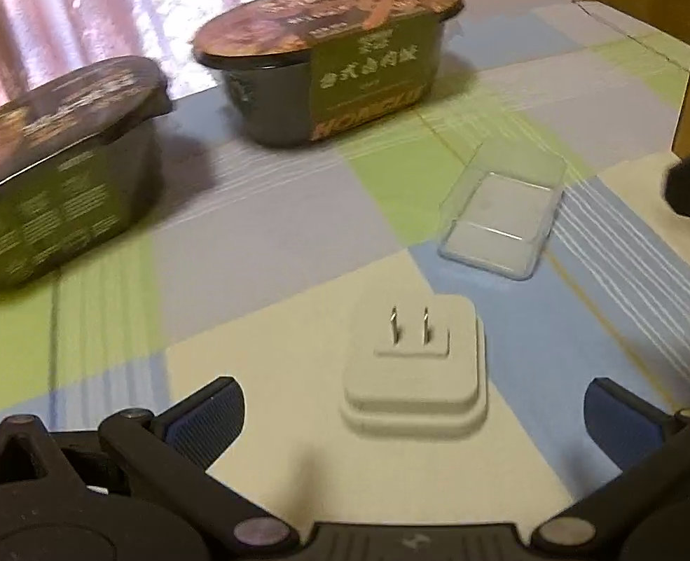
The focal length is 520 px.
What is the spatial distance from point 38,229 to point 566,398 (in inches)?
12.16

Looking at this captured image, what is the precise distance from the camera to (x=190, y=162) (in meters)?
0.38

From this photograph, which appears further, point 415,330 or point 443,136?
point 443,136

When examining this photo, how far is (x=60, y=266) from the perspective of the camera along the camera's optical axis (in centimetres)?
31.7

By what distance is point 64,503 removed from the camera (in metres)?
0.06

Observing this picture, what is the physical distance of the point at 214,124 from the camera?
0.41m

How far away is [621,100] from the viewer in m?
0.38

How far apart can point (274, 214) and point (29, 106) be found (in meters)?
0.20

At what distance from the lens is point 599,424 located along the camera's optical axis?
0.386 ft

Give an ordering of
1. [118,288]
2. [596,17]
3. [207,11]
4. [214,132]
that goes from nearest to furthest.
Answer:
[118,288], [214,132], [596,17], [207,11]

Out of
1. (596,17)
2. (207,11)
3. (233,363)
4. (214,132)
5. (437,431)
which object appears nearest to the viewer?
(437,431)

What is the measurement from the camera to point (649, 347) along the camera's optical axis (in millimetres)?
226

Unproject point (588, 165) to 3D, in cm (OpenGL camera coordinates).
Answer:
(16.5, 7.8, -32.3)

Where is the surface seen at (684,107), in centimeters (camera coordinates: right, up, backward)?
(23.6, 12.2, -29.8)

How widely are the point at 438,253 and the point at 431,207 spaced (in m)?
0.04

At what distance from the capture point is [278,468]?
0.21m

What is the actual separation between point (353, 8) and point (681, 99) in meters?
0.30

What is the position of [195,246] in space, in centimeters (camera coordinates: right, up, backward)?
(-9.3, 2.0, -31.4)

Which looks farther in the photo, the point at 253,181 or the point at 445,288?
the point at 253,181

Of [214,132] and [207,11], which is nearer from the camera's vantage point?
[214,132]

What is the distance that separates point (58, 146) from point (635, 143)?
38.7 centimetres

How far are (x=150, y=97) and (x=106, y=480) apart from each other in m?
0.25

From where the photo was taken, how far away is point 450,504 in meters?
0.19
